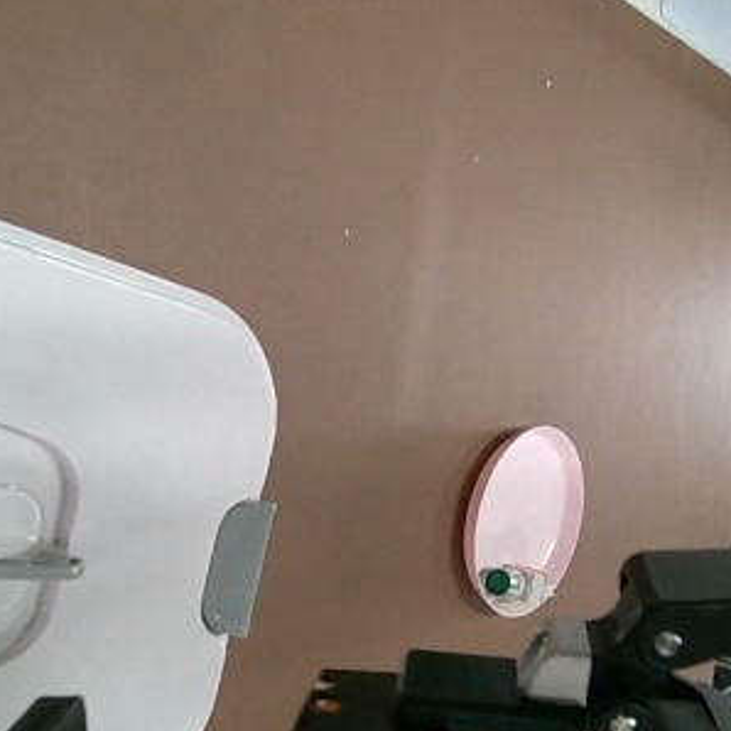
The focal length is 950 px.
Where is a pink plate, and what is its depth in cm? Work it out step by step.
Location: (526, 506)
Opposite edges: (500, 611), (546, 428)
Span in the image = sqrt((546 - 500)^2 + (611 - 428)^2) = 189 px
True span: about 17.7 cm
Depth = focal length * true span / span in the image = 950 * 17.7 / 189 = 89.0 cm
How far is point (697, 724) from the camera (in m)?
0.138
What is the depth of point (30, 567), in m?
0.328
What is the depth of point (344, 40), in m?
0.659
